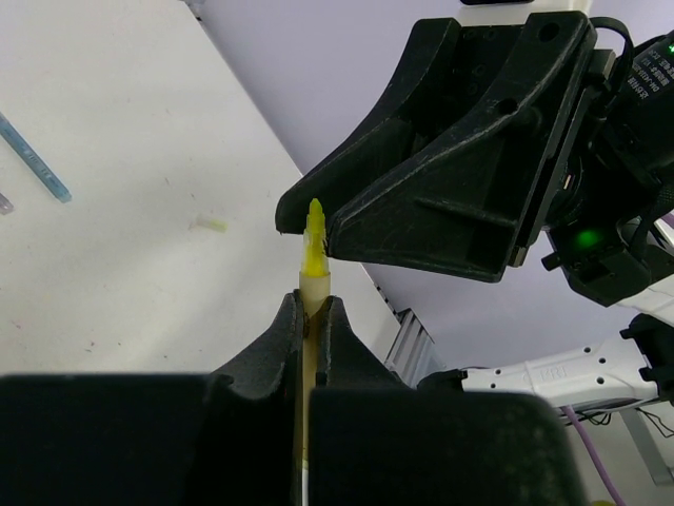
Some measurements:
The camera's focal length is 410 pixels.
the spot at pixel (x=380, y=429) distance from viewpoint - 3.3 centimeters
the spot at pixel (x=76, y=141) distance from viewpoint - 42.2 centimeters
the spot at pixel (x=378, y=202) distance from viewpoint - 12.6 centimeters
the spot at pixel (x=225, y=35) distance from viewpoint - 76.9 centimeters
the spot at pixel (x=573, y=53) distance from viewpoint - 14.6 centimeters
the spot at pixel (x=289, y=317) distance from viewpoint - 11.8 centimeters
